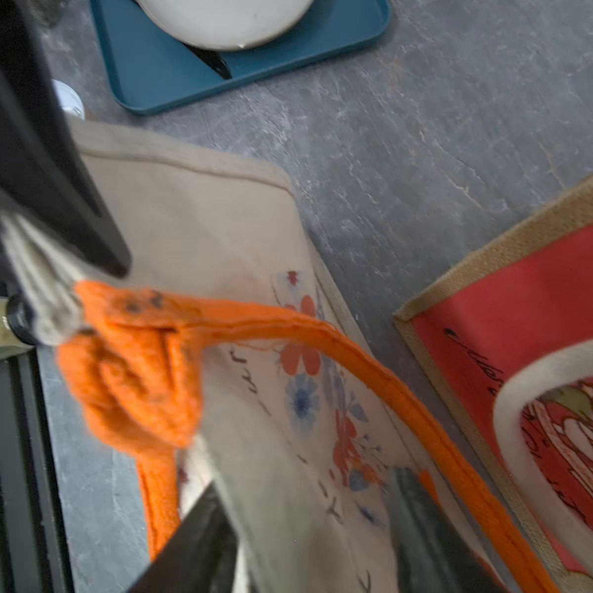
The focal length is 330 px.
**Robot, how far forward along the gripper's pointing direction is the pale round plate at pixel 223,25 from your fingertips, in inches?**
14.7 in

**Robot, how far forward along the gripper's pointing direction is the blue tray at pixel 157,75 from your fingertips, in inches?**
13.7 in

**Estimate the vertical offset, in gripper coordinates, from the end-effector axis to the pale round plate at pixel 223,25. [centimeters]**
up by 17.0 cm

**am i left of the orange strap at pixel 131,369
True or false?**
false

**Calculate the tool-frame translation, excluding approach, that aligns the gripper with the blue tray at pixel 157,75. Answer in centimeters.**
left by 17.1 cm, up by 12.6 cm

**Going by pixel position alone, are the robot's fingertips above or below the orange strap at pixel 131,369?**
below

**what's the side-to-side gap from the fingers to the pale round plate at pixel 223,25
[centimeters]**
left by 10.2 cm

